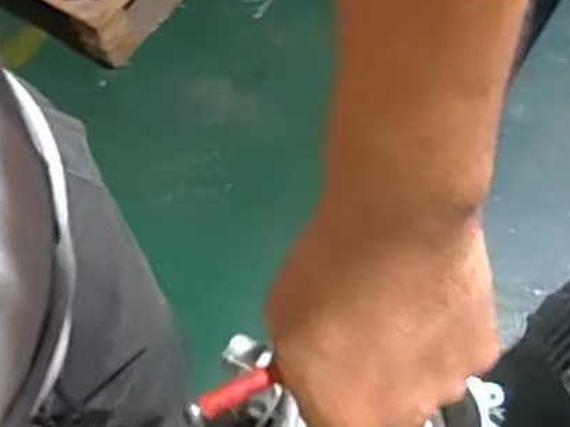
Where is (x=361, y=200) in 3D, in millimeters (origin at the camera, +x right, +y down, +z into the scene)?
(27, -5, 282)

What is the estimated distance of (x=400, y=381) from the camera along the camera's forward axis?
307 millimetres

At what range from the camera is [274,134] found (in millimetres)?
1601

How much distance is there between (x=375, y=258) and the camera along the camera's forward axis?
28.8cm

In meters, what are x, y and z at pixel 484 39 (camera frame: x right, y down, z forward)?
(0.063, -0.055, 0.246)

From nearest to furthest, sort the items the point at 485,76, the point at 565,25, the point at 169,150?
the point at 485,76, the point at 565,25, the point at 169,150

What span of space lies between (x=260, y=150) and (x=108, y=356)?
942 mm

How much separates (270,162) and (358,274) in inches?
50.63

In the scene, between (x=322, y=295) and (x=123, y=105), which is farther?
(x=123, y=105)

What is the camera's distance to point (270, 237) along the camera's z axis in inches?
60.58

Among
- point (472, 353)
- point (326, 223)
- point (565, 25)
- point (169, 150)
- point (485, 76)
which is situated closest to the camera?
point (485, 76)

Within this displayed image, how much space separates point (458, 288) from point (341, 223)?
5.6cm

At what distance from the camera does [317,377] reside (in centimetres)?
30.7

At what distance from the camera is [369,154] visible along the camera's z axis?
0.892 ft

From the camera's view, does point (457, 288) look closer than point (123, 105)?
Yes

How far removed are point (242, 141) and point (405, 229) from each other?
1344 mm

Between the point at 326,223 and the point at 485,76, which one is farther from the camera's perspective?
the point at 326,223

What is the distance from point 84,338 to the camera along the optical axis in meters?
0.671

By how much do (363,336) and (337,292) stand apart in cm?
1.9

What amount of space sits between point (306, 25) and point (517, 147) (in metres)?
1.071

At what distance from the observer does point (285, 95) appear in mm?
1638

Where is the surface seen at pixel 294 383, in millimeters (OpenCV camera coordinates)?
(4, 65, 312)

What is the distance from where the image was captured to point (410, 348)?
305 millimetres
